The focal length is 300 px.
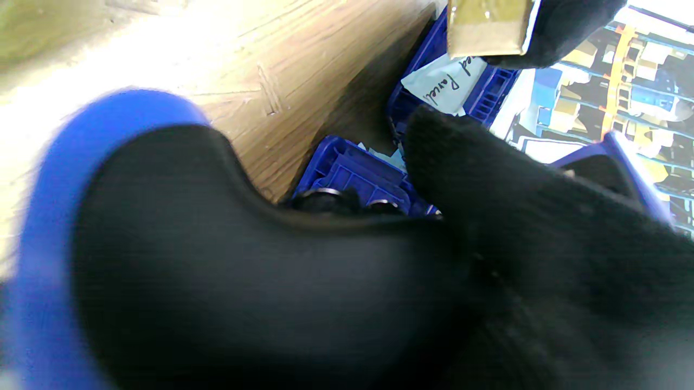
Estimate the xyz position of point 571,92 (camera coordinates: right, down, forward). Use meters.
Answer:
(0.577, -0.262, 0.773)

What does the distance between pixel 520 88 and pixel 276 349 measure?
36.68 inches

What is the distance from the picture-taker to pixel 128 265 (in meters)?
0.05

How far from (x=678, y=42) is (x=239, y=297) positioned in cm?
127.8

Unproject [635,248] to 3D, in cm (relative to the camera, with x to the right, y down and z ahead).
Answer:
(4.6, 0.9, 4.7)

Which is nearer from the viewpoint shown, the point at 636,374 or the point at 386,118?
the point at 636,374

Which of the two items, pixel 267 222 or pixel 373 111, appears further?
pixel 373 111

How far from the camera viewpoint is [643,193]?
10.4 centimetres

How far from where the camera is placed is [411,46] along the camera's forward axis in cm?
42.5

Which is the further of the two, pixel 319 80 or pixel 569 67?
pixel 569 67

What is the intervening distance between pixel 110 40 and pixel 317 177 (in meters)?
0.21

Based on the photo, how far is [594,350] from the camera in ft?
0.16

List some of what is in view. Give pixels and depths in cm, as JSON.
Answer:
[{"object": "box", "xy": [488, 24], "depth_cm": 16.0}]

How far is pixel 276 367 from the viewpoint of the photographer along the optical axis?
0.05 m

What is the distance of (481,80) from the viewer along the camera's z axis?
402 millimetres

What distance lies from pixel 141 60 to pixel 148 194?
0.13 m

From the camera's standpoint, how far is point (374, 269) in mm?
55

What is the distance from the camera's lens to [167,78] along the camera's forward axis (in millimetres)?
159
